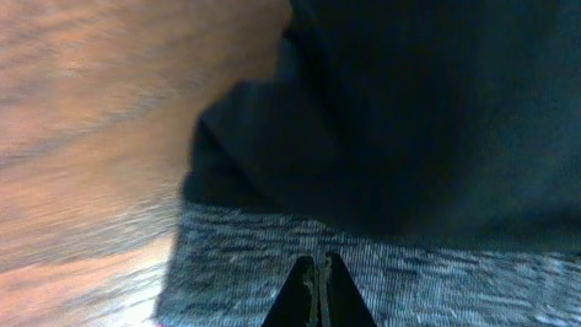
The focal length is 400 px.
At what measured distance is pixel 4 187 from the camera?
128 mm

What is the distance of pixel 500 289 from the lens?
0.407 feet

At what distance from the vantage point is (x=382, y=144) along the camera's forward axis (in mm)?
122

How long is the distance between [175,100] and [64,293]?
0.227ft

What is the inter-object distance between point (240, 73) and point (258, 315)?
7.5 cm

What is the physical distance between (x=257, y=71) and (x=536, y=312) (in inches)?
4.61

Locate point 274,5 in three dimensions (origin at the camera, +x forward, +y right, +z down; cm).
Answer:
(12.4, -0.5, -5.0)

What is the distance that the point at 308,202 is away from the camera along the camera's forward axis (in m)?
0.123

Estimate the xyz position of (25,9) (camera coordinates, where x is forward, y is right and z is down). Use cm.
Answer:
(12.4, -8.1, -4.7)

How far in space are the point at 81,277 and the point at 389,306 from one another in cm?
9.6

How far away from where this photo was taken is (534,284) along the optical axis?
0.408 feet

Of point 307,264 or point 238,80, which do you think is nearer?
point 307,264

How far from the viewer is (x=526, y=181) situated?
0.393 ft

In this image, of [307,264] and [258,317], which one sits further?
[258,317]

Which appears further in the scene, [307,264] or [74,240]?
[74,240]

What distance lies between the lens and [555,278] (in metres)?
0.124

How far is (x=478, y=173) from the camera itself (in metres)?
0.118

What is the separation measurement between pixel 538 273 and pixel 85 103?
153 mm

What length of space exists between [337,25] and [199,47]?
43 millimetres

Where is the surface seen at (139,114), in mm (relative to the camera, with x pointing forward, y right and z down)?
(127, -47, -15)

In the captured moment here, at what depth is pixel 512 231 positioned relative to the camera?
0.123 meters
